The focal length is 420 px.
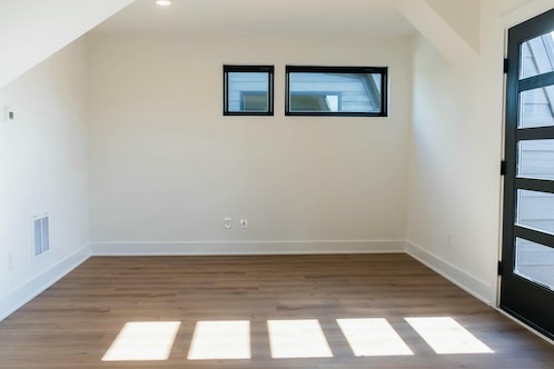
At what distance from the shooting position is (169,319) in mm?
3048

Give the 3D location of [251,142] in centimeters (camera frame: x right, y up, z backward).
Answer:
(-30, 50, -500)

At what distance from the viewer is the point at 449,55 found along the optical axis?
12.8ft

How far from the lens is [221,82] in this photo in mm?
4908

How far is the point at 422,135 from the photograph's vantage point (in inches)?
190

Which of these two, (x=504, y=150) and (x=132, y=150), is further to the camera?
(x=132, y=150)

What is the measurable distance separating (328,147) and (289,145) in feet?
1.57

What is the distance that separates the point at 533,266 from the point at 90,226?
14.6 feet

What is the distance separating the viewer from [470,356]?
2.56m

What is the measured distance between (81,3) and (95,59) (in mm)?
2434

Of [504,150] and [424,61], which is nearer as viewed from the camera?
[504,150]

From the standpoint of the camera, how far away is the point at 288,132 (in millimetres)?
5034

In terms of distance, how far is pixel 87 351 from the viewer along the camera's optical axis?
2.54 meters

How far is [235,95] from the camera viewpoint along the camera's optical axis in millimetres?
4983

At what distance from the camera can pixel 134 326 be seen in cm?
293

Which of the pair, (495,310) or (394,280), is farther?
(394,280)

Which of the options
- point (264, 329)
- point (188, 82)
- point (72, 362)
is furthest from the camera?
point (188, 82)

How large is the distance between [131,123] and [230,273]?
215cm

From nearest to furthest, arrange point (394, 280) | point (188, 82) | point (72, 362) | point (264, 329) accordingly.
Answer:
1. point (72, 362)
2. point (264, 329)
3. point (394, 280)
4. point (188, 82)

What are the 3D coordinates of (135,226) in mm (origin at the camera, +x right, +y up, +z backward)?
(-1701, -499, -4953)

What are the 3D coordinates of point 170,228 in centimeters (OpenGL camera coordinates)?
(-128, -53, -499)

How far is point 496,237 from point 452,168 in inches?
37.3

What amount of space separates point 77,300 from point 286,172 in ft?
8.71
